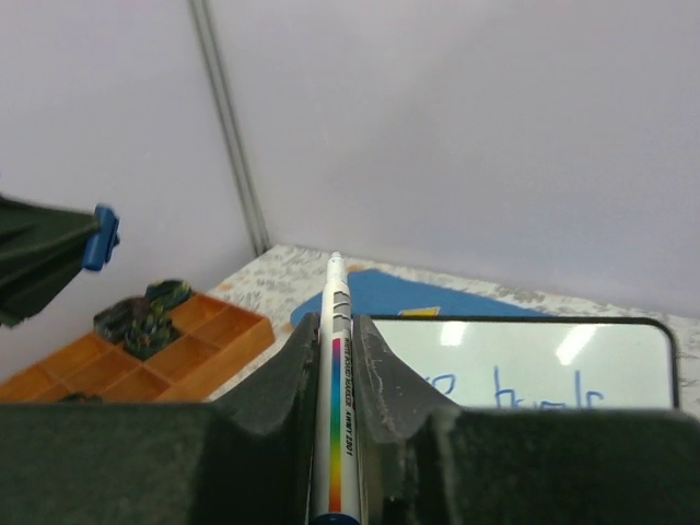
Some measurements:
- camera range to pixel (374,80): 29.7 inches.
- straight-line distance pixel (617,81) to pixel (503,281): 13.5 inches.
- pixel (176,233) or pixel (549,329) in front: Pixel (549,329).
